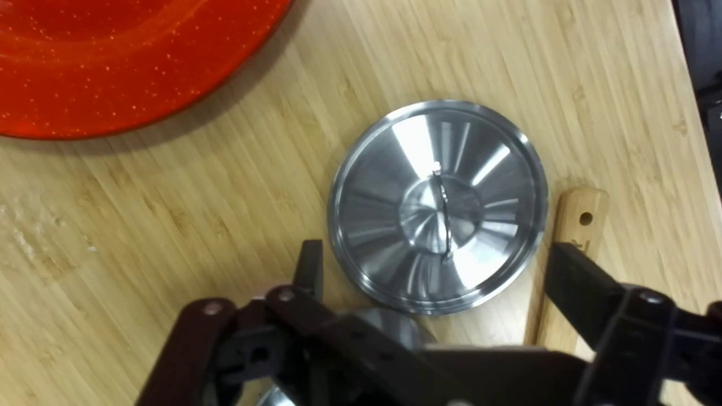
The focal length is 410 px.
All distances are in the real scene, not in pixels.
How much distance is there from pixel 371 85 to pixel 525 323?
171 mm

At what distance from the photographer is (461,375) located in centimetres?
8.7

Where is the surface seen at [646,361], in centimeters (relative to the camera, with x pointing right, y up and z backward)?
(5.8, -3.1, -8.3)

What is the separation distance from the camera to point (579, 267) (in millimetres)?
138

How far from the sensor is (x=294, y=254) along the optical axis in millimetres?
237

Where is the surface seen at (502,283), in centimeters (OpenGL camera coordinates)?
(8.3, -4.5, -24.1)

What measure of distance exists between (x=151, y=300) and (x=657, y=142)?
0.30 meters

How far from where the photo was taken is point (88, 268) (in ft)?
0.76

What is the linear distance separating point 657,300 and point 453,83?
0.14 meters

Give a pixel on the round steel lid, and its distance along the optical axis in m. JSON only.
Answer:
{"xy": [367, 208], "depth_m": 0.227}

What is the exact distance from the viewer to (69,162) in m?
0.22

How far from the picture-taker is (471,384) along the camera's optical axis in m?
0.08

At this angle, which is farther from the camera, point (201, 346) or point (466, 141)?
point (466, 141)

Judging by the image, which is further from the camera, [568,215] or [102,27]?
[568,215]

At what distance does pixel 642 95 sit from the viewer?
224mm

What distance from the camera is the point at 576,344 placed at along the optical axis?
253 millimetres

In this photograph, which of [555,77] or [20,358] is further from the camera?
[20,358]

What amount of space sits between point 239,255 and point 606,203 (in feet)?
0.68
